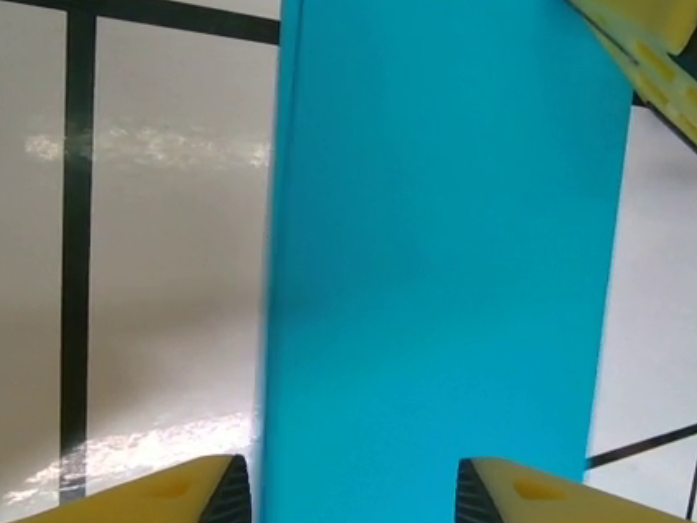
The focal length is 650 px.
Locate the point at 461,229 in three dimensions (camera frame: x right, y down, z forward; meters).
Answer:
(0.024, -0.007, 0.137)

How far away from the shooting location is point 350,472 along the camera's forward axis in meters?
0.134

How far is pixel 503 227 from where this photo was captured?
143mm

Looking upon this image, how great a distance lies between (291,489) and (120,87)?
0.080 metres

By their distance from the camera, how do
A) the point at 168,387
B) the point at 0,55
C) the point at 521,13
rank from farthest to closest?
1. the point at 521,13
2. the point at 168,387
3. the point at 0,55

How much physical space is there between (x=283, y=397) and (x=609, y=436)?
0.362 ft

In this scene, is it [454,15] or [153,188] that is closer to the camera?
[153,188]

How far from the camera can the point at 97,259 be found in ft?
0.323

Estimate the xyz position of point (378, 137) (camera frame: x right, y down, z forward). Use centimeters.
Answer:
(0.6, -2.3, 12.2)

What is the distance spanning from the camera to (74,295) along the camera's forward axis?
9.8cm

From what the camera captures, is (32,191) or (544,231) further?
(544,231)

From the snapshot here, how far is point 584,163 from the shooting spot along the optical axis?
0.154 m

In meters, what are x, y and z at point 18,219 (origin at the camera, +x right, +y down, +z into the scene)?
(-0.047, -0.006, 0.091)

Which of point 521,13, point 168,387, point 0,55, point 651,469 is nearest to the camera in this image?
point 0,55

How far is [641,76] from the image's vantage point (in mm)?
139

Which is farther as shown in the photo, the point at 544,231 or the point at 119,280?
the point at 544,231

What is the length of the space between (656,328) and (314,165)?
125 mm

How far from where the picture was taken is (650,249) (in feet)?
0.585

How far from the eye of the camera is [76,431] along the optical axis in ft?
0.336

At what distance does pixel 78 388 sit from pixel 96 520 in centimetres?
3.3

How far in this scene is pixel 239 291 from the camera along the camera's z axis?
11.3 cm
